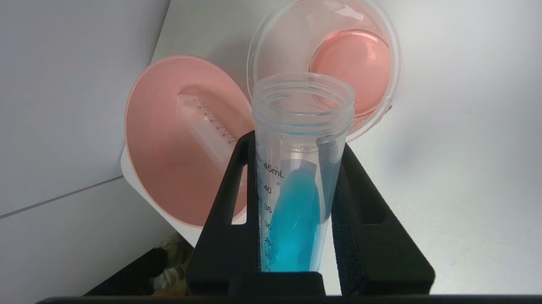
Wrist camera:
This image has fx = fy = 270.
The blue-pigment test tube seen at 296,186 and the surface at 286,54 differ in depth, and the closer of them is the blue-pigment test tube seen at 296,186.
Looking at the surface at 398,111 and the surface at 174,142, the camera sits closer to the surface at 398,111.
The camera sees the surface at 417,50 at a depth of 20.8 cm.
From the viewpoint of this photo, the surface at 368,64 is 22.2 cm away.
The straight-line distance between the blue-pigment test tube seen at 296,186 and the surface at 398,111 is 16.9 cm.
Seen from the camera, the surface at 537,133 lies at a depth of 18.8 cm.
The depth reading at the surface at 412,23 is 20.5 cm.
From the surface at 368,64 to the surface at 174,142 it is 20.2 cm.
